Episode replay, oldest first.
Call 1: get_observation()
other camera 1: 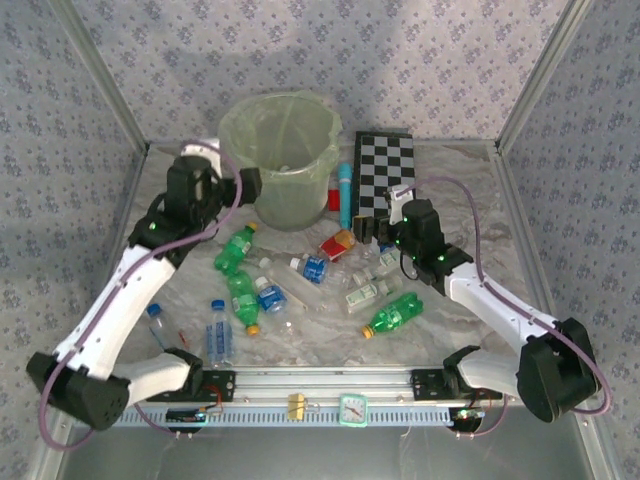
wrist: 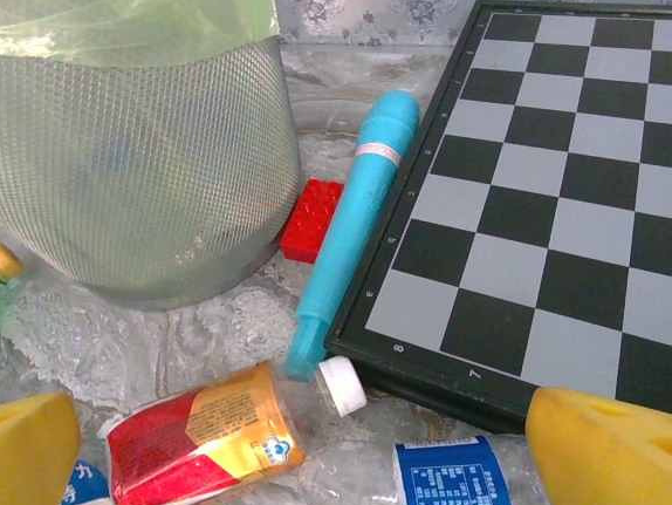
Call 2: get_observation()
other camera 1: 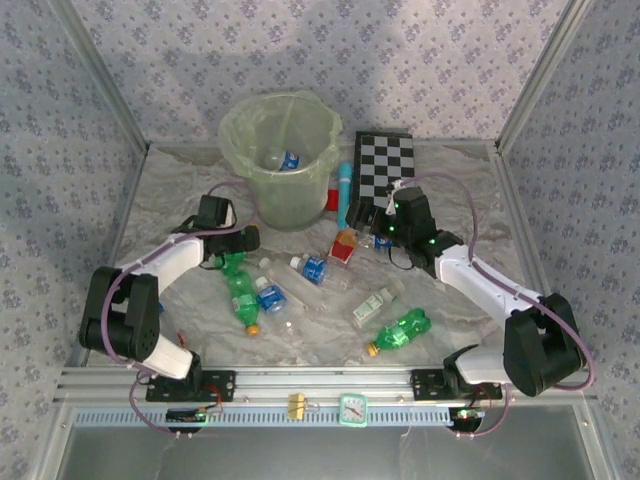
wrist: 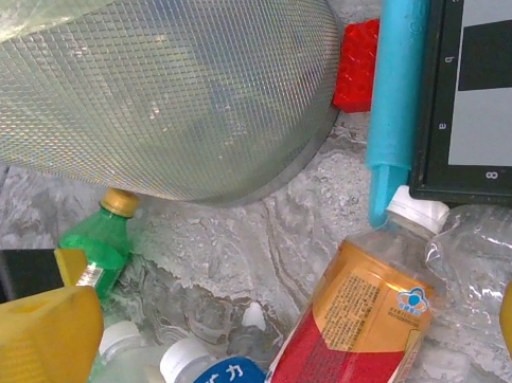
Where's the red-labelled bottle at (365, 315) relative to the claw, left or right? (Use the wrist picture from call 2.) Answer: right
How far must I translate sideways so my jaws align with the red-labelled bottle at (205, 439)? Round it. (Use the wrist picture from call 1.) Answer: left 5 cm
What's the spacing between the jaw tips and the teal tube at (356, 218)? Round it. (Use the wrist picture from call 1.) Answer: 22 cm
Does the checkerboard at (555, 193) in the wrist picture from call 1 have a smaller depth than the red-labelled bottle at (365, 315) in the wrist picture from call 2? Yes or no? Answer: no
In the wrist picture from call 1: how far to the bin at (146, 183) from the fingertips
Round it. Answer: 17 cm
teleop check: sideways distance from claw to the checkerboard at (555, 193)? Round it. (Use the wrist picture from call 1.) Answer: right 16 cm
